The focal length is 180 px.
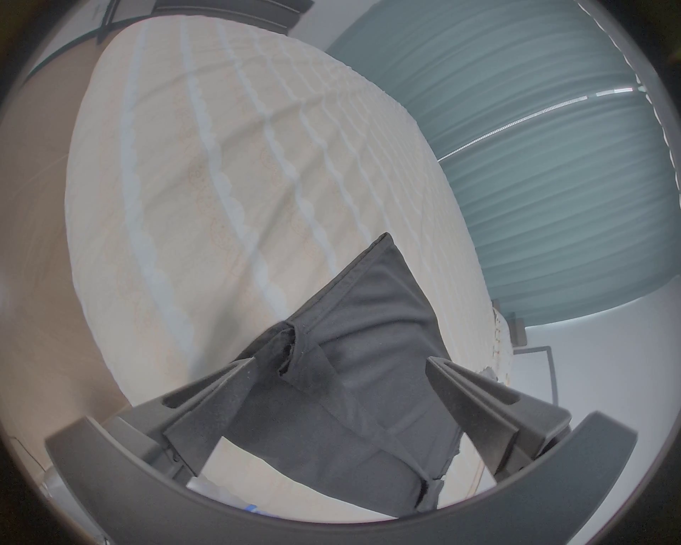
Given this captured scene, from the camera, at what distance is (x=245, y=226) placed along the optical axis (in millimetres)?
143

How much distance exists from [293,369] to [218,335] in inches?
2.47

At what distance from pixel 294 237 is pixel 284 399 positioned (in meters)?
0.142

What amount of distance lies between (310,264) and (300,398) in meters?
0.122

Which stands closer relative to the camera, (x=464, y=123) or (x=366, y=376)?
(x=366, y=376)

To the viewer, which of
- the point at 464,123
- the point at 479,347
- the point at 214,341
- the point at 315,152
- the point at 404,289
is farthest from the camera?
the point at 464,123

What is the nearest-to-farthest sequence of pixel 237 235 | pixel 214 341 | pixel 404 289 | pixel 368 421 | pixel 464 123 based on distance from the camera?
pixel 214 341, pixel 237 235, pixel 368 421, pixel 404 289, pixel 464 123

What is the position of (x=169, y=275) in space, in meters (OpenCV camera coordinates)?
(-0.116, 0.002, 0.099)

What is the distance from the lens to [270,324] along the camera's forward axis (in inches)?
5.51

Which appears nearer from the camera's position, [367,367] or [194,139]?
[194,139]

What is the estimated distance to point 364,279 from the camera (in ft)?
0.723

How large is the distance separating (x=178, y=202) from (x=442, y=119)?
1.681 m

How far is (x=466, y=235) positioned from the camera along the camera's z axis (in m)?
0.934

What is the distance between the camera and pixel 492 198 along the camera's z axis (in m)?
1.085

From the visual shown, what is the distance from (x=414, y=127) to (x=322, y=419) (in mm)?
1281

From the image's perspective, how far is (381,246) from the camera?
25.7 cm

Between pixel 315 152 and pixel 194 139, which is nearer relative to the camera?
pixel 194 139

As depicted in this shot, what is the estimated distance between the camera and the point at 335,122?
274 millimetres

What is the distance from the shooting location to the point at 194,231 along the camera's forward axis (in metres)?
0.116

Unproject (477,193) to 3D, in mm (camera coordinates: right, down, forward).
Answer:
(1058, -607, 1138)

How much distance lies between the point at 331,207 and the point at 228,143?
134 mm

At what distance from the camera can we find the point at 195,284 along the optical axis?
0.110m

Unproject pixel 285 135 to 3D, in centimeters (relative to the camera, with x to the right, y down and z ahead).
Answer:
(-6.7, -17.2, 19.3)
